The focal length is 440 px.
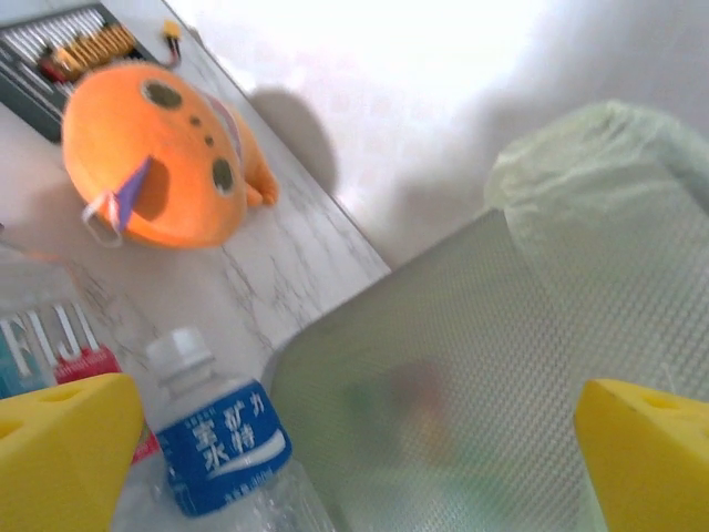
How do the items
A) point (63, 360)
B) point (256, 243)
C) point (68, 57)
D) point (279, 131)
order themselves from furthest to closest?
1. point (279, 131)
2. point (256, 243)
3. point (68, 57)
4. point (63, 360)

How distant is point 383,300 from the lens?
26.5cm

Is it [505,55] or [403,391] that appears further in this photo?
[505,55]

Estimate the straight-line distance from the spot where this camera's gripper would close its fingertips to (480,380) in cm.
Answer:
12.2

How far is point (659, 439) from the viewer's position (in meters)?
0.07

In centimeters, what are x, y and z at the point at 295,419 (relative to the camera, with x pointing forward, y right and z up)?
(26.8, -3.6, -9.6)

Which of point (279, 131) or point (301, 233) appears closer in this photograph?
point (301, 233)

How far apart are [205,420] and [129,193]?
4.63 inches

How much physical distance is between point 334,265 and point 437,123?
20.4 cm

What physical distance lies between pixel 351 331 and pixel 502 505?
0.398ft

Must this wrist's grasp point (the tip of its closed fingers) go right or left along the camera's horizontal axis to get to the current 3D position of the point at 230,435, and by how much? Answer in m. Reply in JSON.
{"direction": "left", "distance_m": 0.060}

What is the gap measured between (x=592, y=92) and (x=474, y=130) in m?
0.12

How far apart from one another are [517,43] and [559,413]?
1.319ft

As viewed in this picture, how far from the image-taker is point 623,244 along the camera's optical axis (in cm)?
16.9

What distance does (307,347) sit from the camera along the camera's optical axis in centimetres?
29.7

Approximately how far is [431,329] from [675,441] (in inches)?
6.27

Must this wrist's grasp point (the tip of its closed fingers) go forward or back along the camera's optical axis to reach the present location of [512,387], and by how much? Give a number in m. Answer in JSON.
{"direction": "forward", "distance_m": 0.095}

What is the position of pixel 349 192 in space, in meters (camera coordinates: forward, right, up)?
(0.572, -0.005, 0.095)

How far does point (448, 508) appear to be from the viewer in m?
0.21

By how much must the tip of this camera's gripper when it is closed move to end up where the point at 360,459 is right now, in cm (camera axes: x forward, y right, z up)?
(14.1, 0.3, -7.7)

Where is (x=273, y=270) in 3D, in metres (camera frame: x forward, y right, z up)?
(0.397, -0.073, -0.006)

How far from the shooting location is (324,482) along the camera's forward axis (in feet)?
0.81

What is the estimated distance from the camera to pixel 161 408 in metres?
0.23

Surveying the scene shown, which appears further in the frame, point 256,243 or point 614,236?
point 256,243

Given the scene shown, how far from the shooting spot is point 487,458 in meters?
0.20

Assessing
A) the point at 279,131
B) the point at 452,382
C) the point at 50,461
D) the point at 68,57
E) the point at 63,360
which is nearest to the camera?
the point at 50,461

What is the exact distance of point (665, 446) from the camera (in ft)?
0.23
